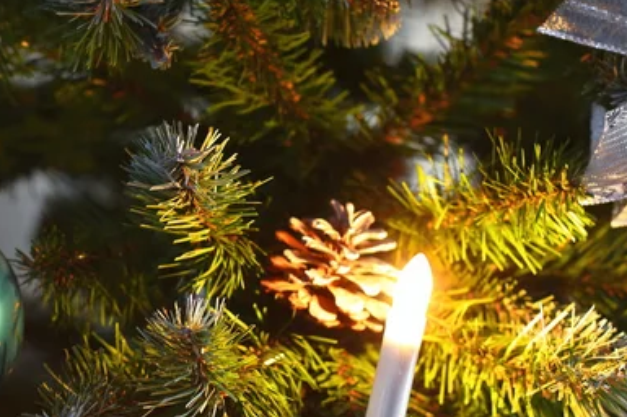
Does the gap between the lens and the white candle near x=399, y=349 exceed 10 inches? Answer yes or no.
yes

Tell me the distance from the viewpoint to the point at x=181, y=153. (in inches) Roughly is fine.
17 inches

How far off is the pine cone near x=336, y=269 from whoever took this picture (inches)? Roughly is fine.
19 inches

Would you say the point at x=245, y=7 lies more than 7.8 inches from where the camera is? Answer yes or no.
yes

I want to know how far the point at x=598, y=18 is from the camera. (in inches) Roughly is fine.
19 inches

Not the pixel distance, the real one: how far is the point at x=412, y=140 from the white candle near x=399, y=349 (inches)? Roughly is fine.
5 inches

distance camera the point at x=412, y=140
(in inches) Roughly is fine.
21 inches

